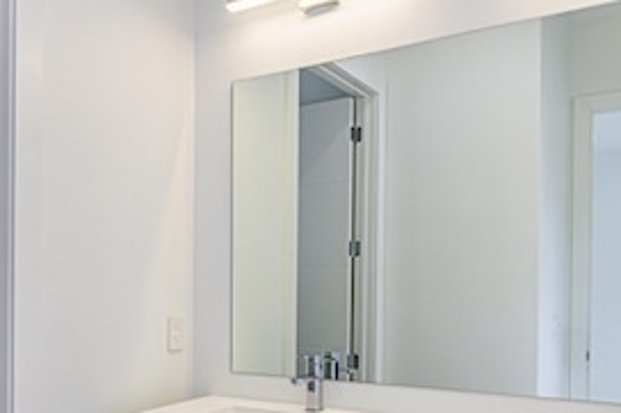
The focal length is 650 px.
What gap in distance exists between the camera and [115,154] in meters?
2.02

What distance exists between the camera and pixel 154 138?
2.20 m

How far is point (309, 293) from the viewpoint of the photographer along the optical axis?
7.18 feet

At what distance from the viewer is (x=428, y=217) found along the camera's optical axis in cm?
203

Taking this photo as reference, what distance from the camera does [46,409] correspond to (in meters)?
1.68

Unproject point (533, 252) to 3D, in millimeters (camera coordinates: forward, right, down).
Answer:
(1863, 608, 138)

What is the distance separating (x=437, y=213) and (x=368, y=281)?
0.30 meters

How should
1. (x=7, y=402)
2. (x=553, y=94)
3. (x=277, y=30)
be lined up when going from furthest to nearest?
(x=277, y=30) > (x=553, y=94) > (x=7, y=402)

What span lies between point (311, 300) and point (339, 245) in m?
0.21

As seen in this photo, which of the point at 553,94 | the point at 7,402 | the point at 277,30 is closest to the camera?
the point at 7,402

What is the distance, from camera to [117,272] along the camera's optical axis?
1984 millimetres

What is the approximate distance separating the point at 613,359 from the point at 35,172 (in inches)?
62.8

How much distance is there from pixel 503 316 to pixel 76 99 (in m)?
1.37

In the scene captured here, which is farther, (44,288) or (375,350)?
(375,350)

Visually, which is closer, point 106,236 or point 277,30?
point 106,236

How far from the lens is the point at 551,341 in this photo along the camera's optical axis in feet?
5.82

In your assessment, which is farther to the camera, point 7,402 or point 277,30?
point 277,30

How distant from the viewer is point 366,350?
6.73ft

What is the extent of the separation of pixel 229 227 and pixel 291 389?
0.60 meters

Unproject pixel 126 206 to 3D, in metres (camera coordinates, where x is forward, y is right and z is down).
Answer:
(2.05, -0.59, 0.01)

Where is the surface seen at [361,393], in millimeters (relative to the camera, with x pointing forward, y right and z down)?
(2018, 158, 597)

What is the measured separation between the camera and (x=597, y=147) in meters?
1.85

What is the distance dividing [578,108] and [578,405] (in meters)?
0.79
